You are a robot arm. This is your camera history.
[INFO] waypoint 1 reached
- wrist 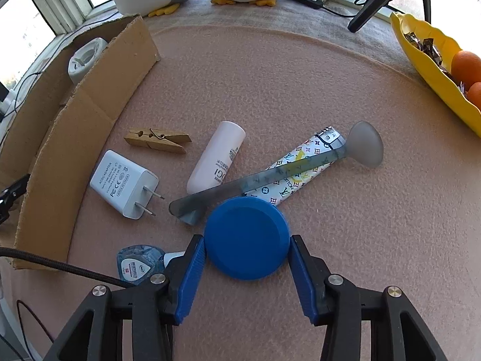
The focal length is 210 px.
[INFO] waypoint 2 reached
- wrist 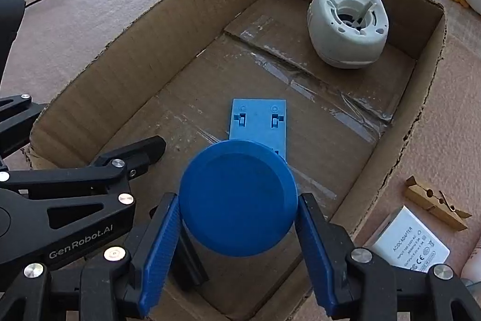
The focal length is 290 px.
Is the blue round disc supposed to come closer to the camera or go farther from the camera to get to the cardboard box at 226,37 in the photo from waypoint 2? farther
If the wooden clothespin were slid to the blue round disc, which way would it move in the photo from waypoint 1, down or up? down
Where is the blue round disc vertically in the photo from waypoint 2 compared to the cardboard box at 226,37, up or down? down
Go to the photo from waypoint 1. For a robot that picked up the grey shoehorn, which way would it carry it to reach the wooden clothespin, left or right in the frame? left
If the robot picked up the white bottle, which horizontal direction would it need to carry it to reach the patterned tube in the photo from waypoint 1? right
